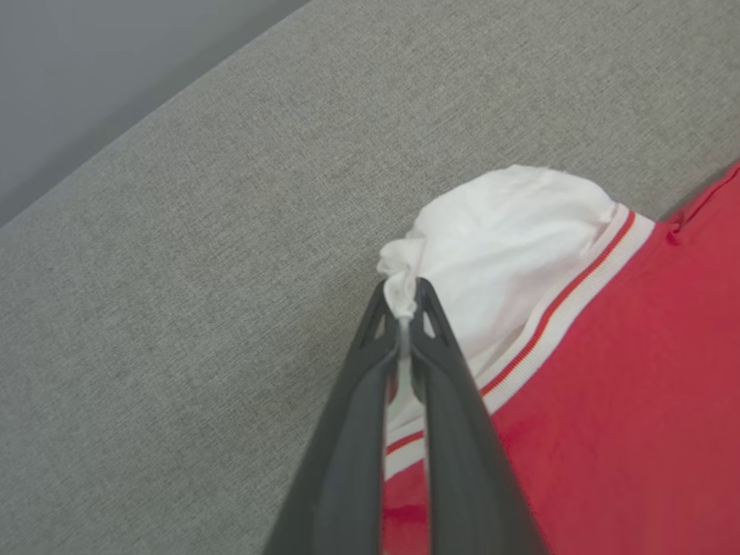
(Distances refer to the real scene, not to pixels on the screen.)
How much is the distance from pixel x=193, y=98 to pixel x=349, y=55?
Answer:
About 8.1cm
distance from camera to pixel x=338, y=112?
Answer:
About 17.6cm
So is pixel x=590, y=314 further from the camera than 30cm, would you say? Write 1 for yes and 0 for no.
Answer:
0
